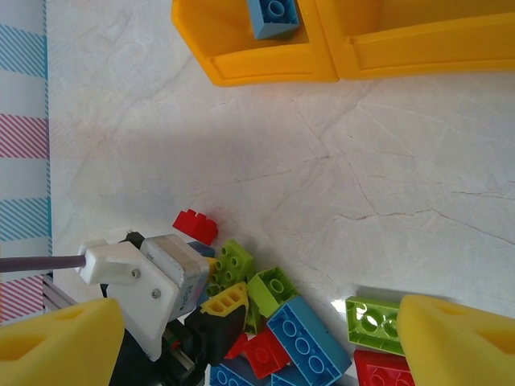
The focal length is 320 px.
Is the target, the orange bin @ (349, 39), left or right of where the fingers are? Right, that's it.
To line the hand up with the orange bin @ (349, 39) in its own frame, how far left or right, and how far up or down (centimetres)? The gripper should go 5.3 centimetres right and 7.2 centimetres up.
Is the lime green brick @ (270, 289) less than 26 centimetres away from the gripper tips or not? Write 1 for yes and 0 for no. 1
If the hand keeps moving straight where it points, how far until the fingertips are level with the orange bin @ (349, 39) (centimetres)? 13.4 centimetres in the pointing direction.
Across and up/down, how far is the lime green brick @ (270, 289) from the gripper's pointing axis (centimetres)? Shift 1.2 centimetres right and 11.5 centimetres down.
